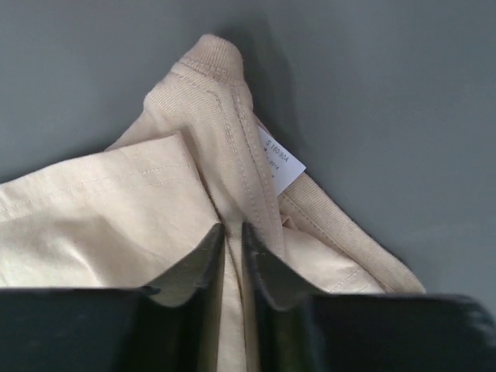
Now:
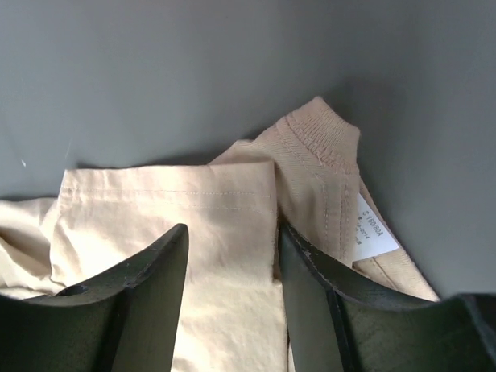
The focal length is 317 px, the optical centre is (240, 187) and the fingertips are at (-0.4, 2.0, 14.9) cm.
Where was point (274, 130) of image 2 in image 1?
[172, 74]
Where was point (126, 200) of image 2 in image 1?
[41, 208]
